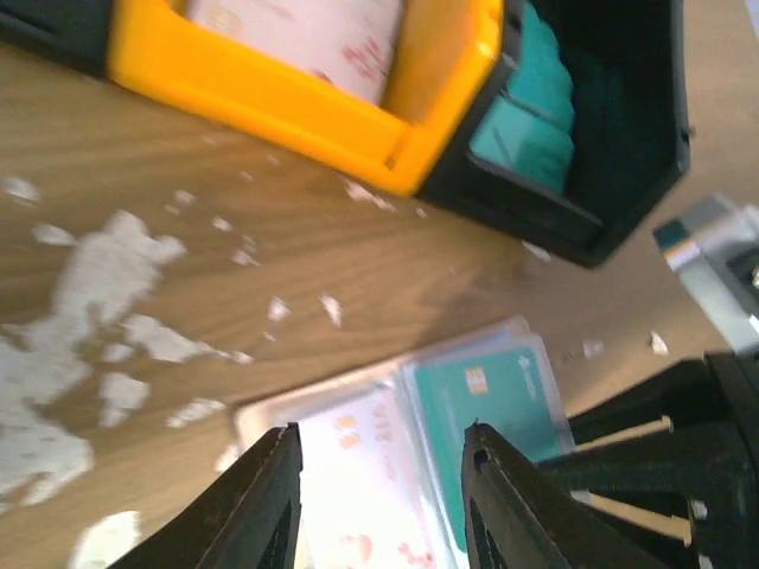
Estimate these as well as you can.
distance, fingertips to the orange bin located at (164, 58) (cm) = 14.5
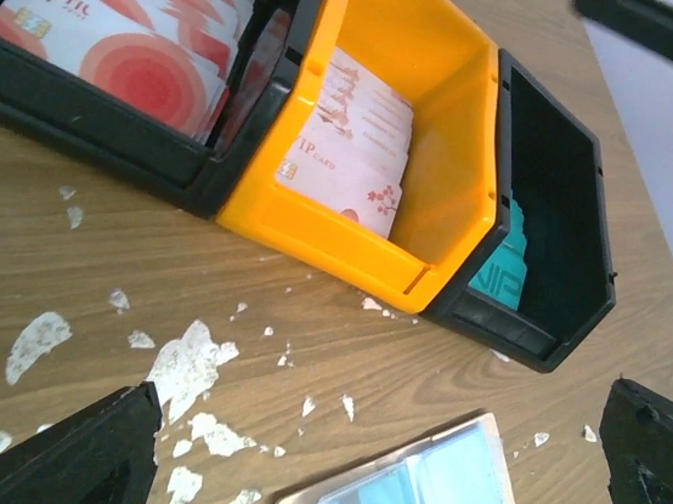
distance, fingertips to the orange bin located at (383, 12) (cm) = 26.2
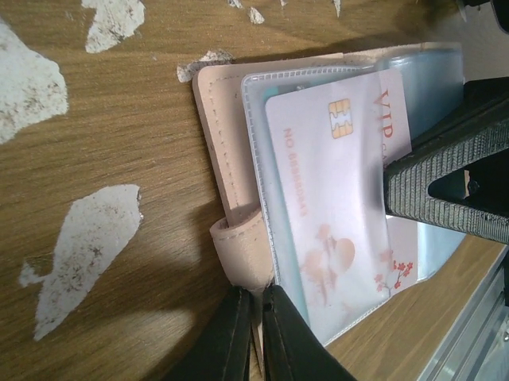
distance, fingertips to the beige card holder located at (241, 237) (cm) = 2.5
